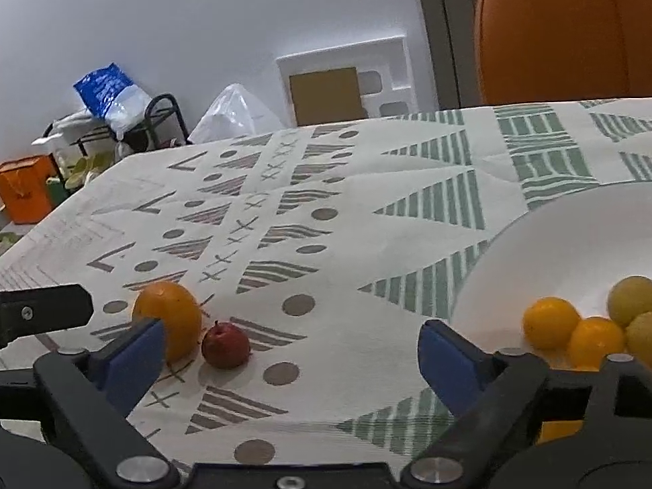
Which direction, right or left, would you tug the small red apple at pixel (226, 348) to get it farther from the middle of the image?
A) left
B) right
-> A
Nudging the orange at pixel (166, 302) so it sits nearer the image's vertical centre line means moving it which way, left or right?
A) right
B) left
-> A
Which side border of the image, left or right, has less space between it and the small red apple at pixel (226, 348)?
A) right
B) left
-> B
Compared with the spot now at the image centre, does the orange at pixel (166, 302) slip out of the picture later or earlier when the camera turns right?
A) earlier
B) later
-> A
